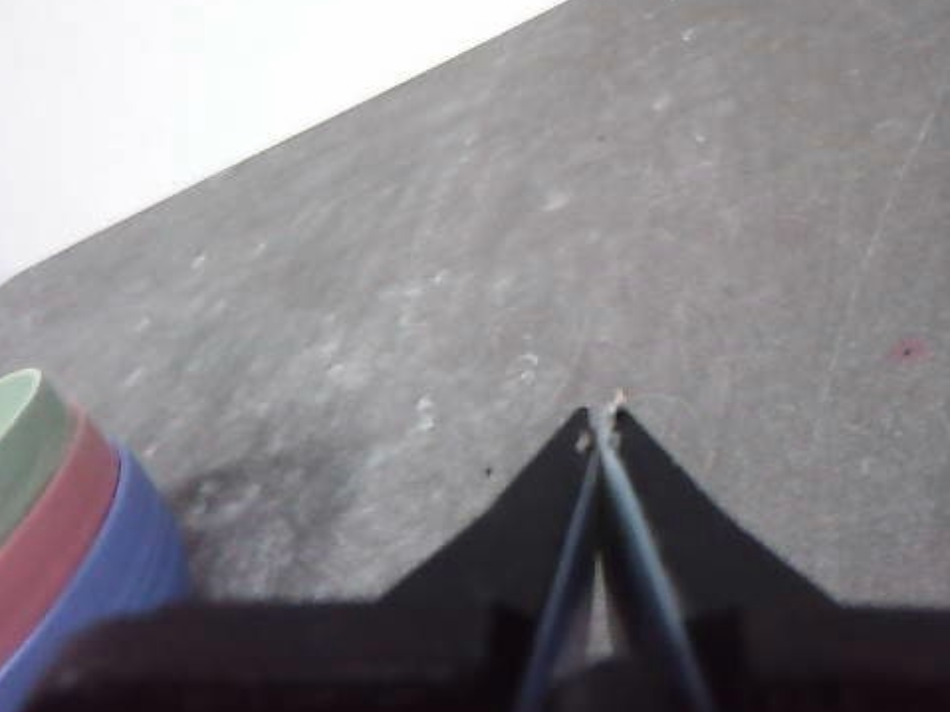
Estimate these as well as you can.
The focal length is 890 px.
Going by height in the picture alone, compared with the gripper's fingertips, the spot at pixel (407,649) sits lower.
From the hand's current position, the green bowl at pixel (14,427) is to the left.
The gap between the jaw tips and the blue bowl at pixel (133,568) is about 24.9 centimetres.
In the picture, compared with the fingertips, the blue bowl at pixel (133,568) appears lower.
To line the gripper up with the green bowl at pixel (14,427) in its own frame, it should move 18.4 centimetres left and 8.0 centimetres down.
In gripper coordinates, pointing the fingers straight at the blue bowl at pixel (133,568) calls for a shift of 15.9 centimetres left and 13.8 centimetres down.
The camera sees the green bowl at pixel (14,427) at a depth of 28.2 centimetres.
